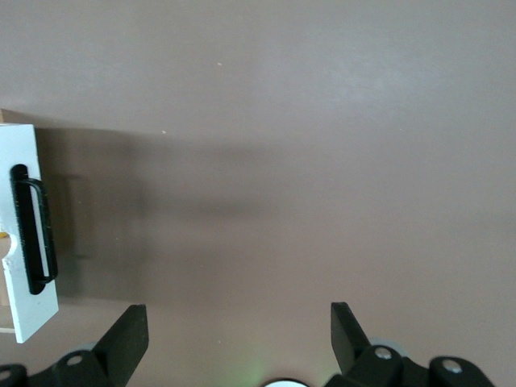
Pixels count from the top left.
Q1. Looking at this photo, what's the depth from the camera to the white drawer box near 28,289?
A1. 48.1 cm

